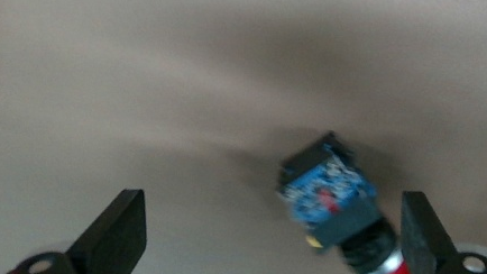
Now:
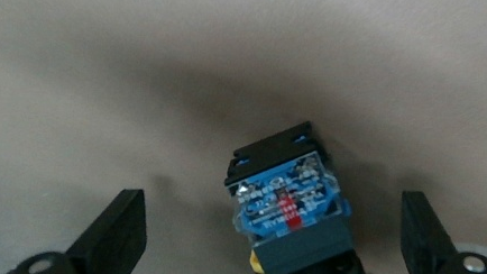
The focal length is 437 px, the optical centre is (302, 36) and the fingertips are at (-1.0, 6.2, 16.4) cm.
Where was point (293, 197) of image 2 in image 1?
[328, 191]
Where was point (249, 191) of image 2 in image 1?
[295, 192]
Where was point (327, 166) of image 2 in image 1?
[348, 165]
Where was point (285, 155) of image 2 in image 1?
[315, 161]
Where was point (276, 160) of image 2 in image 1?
[310, 165]
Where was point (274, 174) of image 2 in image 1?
[310, 178]
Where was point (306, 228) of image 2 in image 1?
[343, 211]
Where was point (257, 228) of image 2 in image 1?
[307, 217]
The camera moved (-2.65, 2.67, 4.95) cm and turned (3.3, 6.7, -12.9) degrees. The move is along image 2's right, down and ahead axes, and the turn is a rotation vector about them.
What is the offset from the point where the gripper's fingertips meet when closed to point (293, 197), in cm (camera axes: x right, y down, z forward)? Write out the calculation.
Match in image 1: (328, 191)
Lens distortion: small
With the camera's turn undone = (328, 191) rotated by (-3.3, -6.7, 12.9) degrees = (238, 217)
Shift in x = 238 - 293 = -55 px
Pixels from centre = 238 - 302 = -64 px
Depth = (focal length * move right - pixels from centre * move ahead) / shift = (437 * (-2.65) - (-64) * 4.95) / (-55) = (-1158.05 - (-316.8)) / (-55) = -841.25 / (-55) = 15.3 cm
Right of the camera = (x - centre x) * depth / focal length = (293 - 302) * 15.3 / 437 = -0.3 cm
Down from the camera = (y - centre y) * depth / focal length = (197 - 36) * 15.3 / 437 = 5.6 cm
Offset = (right, down, depth) - fingertips = (-0.3, 5.6, 15.3) - (-1.0, 6.2, 16.4) = (0.7, -0.6, -1.1) cm
If I closed now, would that point be between the fingertips? yes
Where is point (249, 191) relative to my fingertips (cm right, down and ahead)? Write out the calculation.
Match in image 1: (295, 192)
Lens distortion: small
With the camera's turn undone = (295, 192) rotated by (-3.3, -6.7, 12.9) degrees = (204, 212)
Shift in x = 204 - 249 = -45 px
Pixels from centre = 204 - 302 = -98 px
Depth = (focal length * move right - pixels from centre * move ahead) / shift = (437 * (-2.65) - (-98) * 4.95) / (-45) = (-1158.05 - (-485.1)) / (-45) = -672.95 / (-45) = 15.0 cm
Right of the camera = (x - centre x) * depth / focal length = (249 - 302) * 15.0 / 437 = -1.8 cm
Down from the camera = (y - centre y) * depth / focal length = (191 - 36) * 15.0 / 437 = 5.3 cm
Offset = (right, down, depth) - fingertips = (-1.8, 5.3, 15.0) - (-1.0, 6.2, 16.4) = (-0.8, -0.9, -1.4) cm
If I closed now, would that point be between the fingertips? maybe
